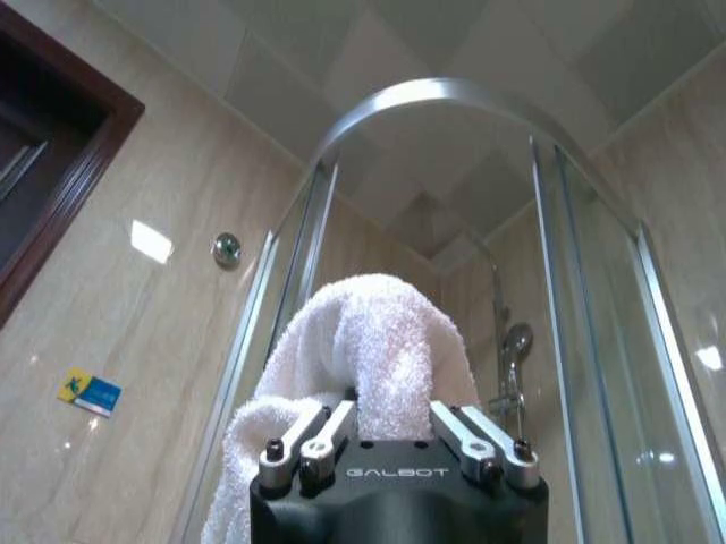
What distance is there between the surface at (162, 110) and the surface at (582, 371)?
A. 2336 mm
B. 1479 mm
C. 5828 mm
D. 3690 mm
B

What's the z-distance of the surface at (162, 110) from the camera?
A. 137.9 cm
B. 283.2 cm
A

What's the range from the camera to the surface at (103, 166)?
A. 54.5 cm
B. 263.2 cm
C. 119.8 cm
C

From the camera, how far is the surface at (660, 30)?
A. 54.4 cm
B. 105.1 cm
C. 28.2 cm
B

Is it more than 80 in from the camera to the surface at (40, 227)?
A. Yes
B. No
B

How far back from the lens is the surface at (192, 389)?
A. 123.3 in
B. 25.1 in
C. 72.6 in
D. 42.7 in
D

